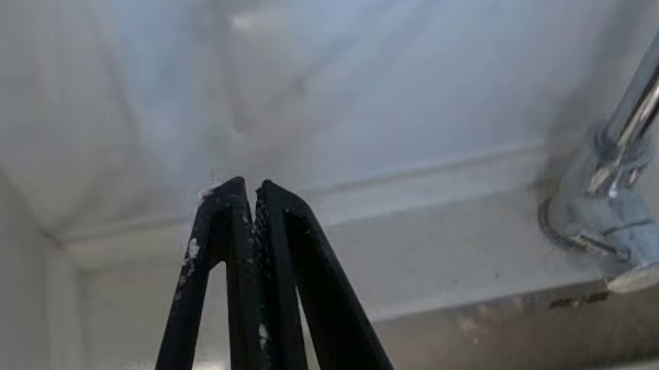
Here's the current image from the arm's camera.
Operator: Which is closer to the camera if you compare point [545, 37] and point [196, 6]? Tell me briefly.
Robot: Point [196, 6] is closer to the camera.
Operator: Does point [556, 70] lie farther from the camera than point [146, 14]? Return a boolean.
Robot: True
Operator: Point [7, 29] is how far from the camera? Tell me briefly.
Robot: It's roughly 15.4 inches from the lens.
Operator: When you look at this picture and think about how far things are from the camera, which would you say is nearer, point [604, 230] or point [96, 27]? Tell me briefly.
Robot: Point [96, 27] is closer.
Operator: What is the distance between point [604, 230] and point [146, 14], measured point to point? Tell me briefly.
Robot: Best guess: 14.2 inches.
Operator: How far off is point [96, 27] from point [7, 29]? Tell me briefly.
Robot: Just about 2.0 inches.
